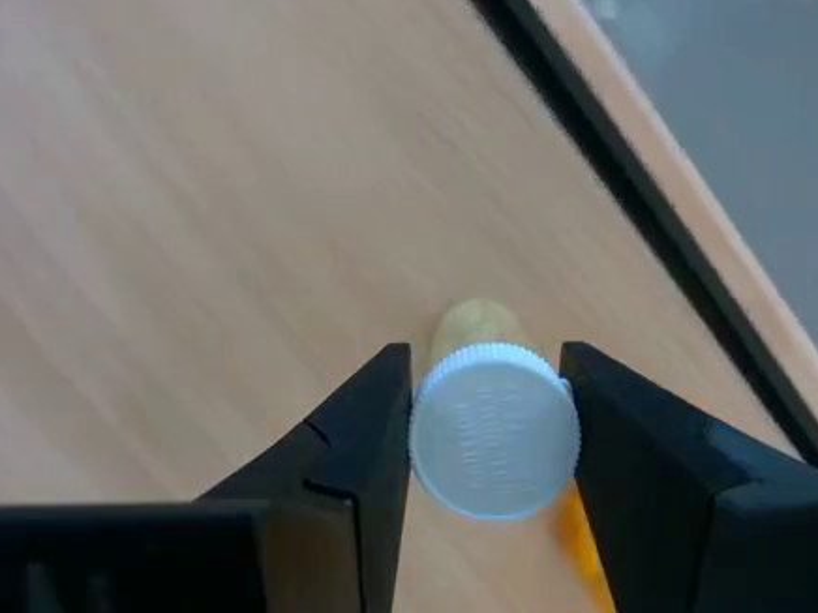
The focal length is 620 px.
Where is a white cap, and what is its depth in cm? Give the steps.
Location: (494, 428)
Opposite edges: (494, 343), (494, 520)
Size in pixels = 520 - 343 = 177 px
Real size ≈ 2.6 cm
Distance from the camera = focal length · real size / size in pixels = 620 · 2.6 / 177 = 9.1 cm
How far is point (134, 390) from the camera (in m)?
0.14
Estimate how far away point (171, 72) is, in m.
0.14
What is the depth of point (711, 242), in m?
0.19
